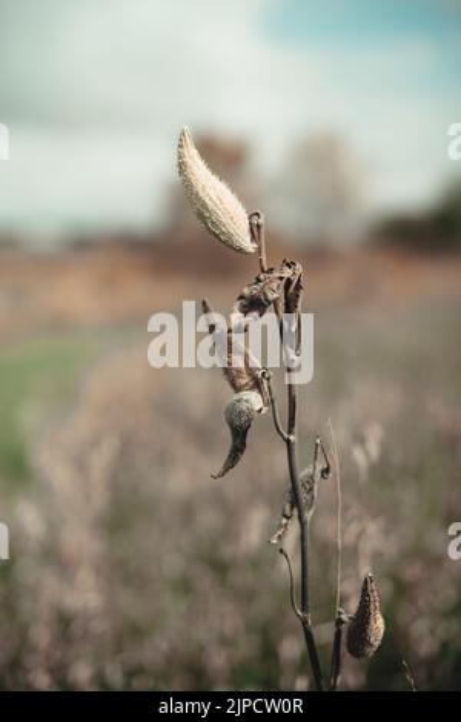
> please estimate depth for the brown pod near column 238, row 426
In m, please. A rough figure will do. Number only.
0.81
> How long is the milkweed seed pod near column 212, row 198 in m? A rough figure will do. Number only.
0.09
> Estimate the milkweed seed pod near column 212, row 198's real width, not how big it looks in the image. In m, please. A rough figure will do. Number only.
0.03
